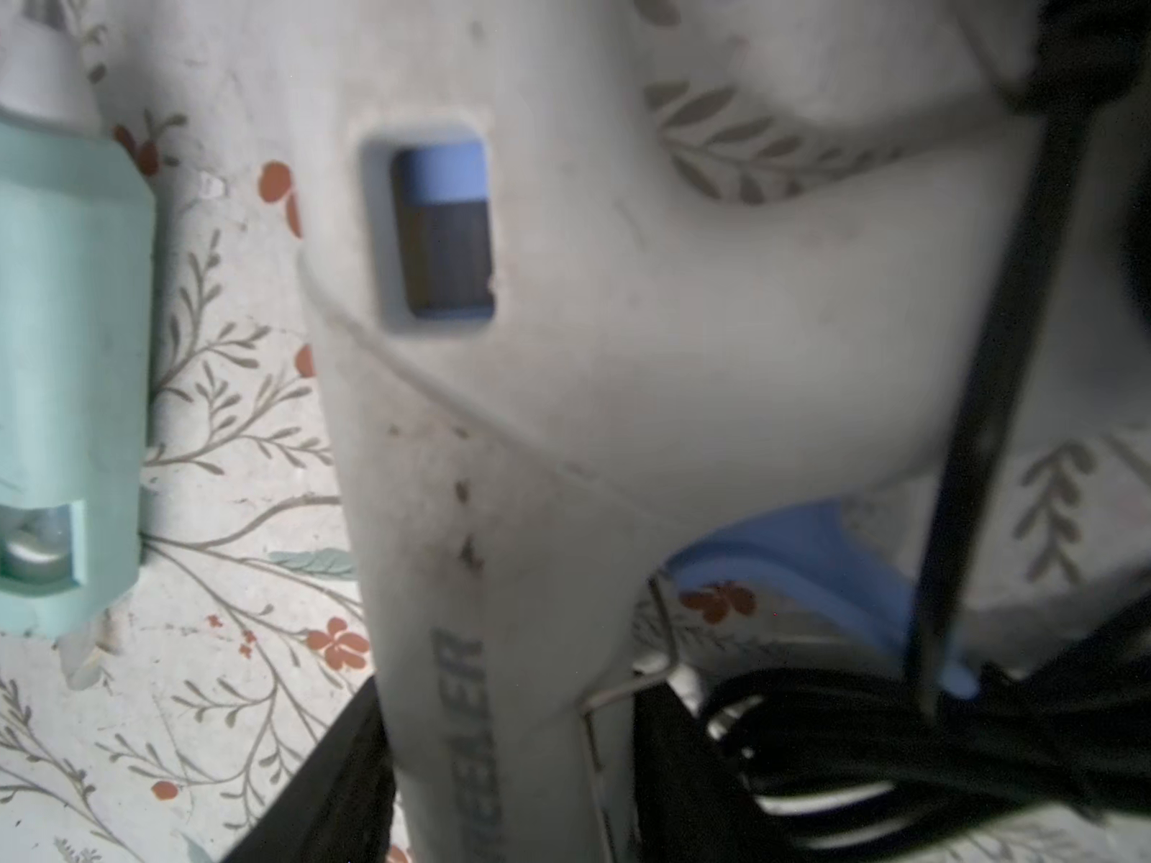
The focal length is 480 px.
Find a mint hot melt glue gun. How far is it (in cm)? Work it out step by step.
Location: (2, 364)
Edges: (3, 65), (3, 630)
Apparent span = 630 - 65 = 565 px
Real span ~ 10.1 cm
Distance = focal length * real span / apparent span = 480 * 10.1 / 565 = 8.6 cm
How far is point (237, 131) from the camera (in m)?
0.084
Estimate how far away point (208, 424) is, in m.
0.105
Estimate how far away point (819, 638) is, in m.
0.094
